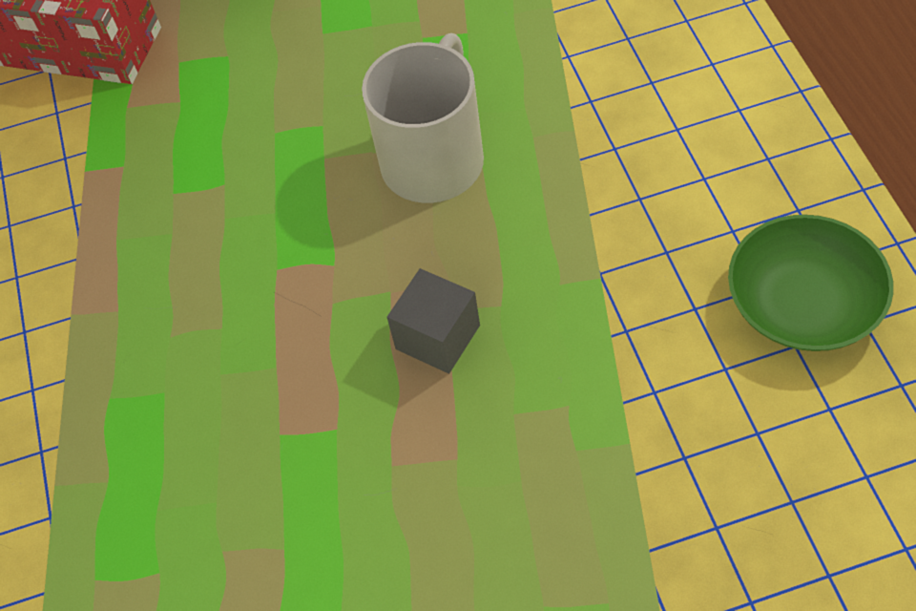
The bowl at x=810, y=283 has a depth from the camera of 88 centimeters.
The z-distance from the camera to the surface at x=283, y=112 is 102 centimeters.
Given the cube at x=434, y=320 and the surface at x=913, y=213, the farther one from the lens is the surface at x=913, y=213.
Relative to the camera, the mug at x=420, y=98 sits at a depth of 97 centimeters.
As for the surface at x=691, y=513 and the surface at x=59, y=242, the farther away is the surface at x=59, y=242.
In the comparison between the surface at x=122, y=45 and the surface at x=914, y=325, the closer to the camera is the surface at x=914, y=325.
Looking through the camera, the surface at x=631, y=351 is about 87 centimeters away.
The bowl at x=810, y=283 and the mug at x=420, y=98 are 33 centimeters apart.
